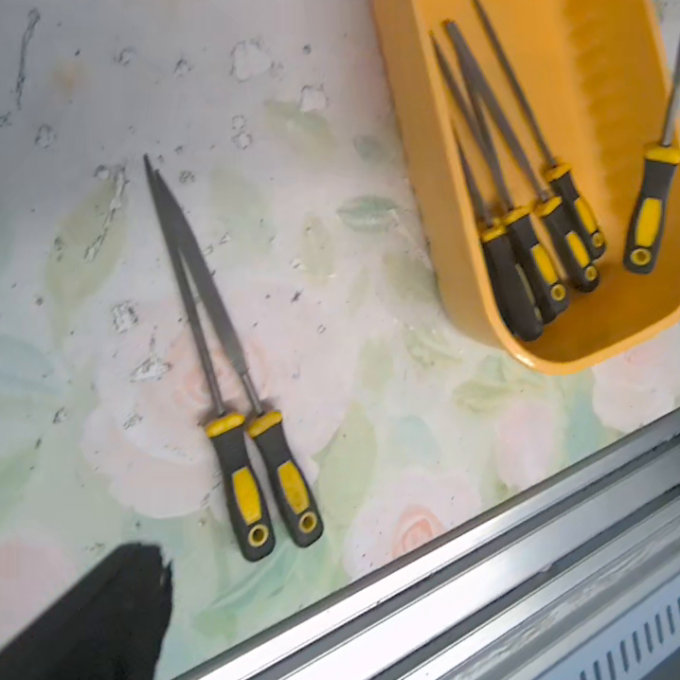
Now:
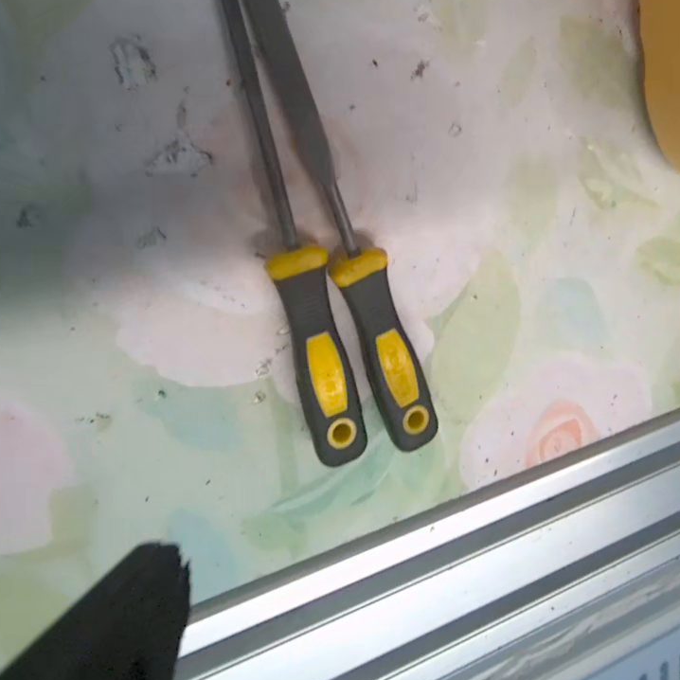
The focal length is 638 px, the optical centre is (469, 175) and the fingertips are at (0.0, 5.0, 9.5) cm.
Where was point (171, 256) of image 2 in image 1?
[145, 431]
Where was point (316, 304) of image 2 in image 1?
[237, 450]
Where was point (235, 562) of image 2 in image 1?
[187, 649]
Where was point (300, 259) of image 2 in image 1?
[226, 421]
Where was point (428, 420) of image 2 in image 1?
[316, 522]
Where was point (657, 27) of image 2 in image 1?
[437, 253]
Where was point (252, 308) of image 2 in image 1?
[197, 460]
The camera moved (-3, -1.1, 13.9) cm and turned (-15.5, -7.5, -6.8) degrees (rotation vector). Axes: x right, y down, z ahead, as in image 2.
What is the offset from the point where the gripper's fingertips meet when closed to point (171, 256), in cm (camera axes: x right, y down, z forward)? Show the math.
Match in image 1: (145, 431)
Lens distortion: small
With the camera's turn undone = (145, 431) rotated by (15.5, 7.5, 6.8) degrees = (244, 208)
Parallax in x = 244 - 171 = 73 px
Pixels from centre = 244 - 469 = -225 px
Depth = (focal length * move right - pixels from centre * move ahead) / parallax = (638 * (-3) - (-225) * 13.9) / 73 = (-1914 - (-3127.5)) / 73 = 1213.5 / 73 = 16.6 cm
Right of the camera = (x - centre x) * depth / focal length = (171 - 469) * 16.6 / 638 = -7.8 cm
Down from the camera = (y - centre y) * depth / focal length = (256 - 175) * 16.6 / 638 = 2.1 cm
Offset = (right, down, depth) - fingertips = (-7.8, 2.1, 16.6) - (0.0, 5.0, 9.5) = (-7.8, -2.9, 7.1) cm
Between the fingers? no
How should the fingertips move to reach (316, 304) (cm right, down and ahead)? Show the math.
Match in image 1: (237, 450)
Lens distortion: small, but non-square pixels can throw off triangulation
Depth by eye ~ 17.4 cm
Right of the camera ~ -4.2 cm
Down from the camera ~ 3.3 cm
Offset = (right, down, depth) - fingertips = (-4.2, 3.3, 17.4) - (0.0, 5.0, 9.5) = (-4.2, -1.7, 7.9) cm
Between the fingers? no
